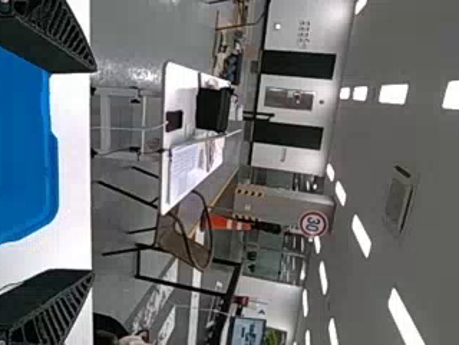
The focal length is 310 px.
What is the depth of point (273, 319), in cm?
998.6
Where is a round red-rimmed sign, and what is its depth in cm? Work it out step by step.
Pixel: (313, 222)
Endpoints: (300, 224), (327, 224)
Size in pixels = 327 - 300 = 27 px
Physical size ≈ 43.1 cm
Distance = focal length × physical size / size in pixels = 310 × 43.1 / 27 = 494.9 cm
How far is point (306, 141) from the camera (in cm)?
974.3
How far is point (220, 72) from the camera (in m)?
4.897
